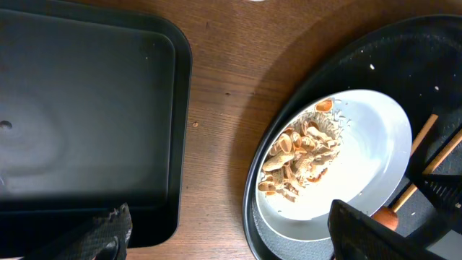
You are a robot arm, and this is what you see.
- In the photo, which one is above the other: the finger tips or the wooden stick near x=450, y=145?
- In the photo, the wooden stick near x=450, y=145 is above the finger tips.
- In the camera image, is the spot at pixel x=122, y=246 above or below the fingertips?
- The spot at pixel x=122, y=246 appears below the fingertips in the camera image.
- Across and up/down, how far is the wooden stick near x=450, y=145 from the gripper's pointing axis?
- It's 282 mm to the right and 77 mm down in the gripper's frame.
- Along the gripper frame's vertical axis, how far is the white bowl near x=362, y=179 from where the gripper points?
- The gripper's vertical error to the white bowl near x=362, y=179, expressed in its own frame, is 109 mm down.
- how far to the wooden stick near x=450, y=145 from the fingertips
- Distance is 350 mm.
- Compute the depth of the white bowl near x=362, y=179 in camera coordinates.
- Its depth is about 289 mm.
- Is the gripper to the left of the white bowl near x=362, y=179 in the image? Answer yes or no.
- yes
